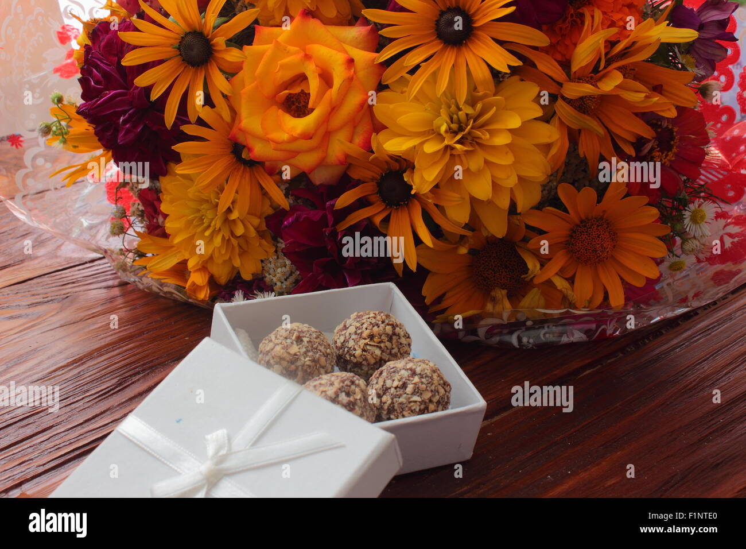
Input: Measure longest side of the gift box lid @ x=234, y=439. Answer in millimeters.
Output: Approximately 110mm
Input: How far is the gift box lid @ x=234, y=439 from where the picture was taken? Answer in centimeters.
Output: Approximately 33.1cm
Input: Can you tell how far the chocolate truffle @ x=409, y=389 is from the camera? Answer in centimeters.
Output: Approximately 35.0cm
